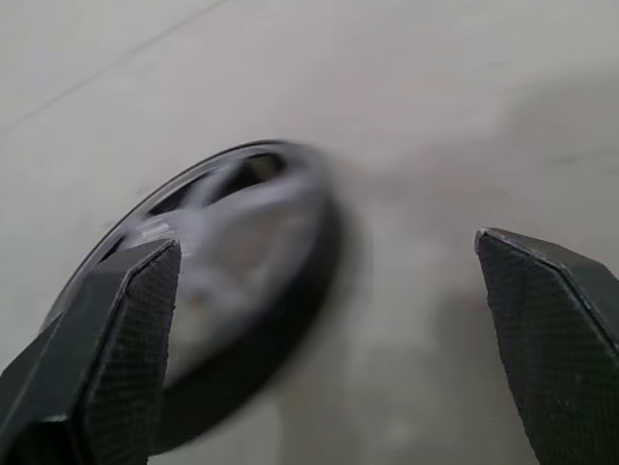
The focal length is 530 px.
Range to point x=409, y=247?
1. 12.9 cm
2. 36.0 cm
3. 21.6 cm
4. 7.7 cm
1. 12.9 cm
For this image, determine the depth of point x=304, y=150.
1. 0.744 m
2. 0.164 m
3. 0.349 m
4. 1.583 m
2. 0.164 m
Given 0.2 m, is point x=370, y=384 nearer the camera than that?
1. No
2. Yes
2. Yes
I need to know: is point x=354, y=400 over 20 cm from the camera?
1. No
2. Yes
1. No
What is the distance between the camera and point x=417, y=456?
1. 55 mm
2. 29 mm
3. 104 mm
3. 104 mm
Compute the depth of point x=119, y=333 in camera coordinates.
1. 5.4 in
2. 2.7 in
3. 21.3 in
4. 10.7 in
2. 2.7 in
